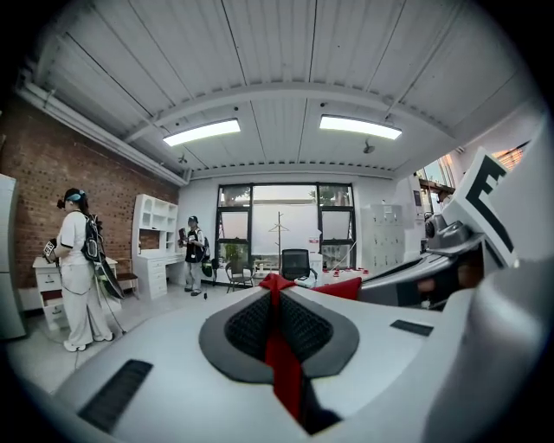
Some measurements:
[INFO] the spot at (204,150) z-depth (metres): 2.17
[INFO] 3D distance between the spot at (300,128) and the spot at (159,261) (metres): 3.28
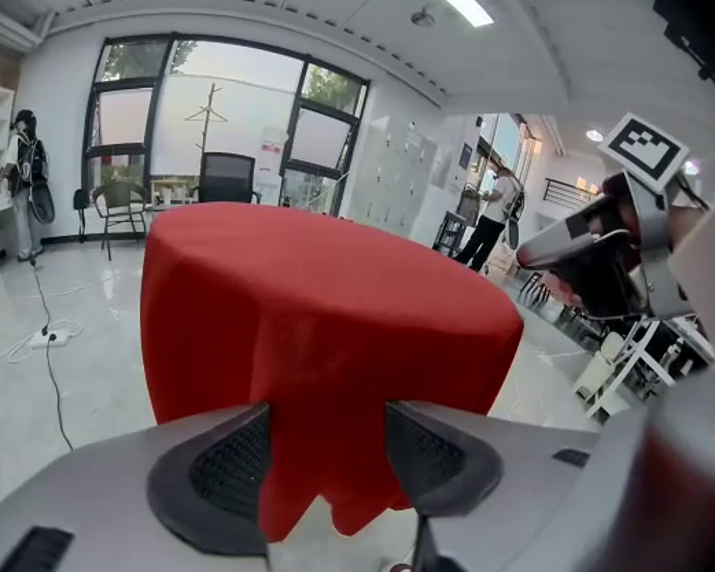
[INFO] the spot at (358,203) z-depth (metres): 2.58
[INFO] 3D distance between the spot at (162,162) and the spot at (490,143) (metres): 5.93
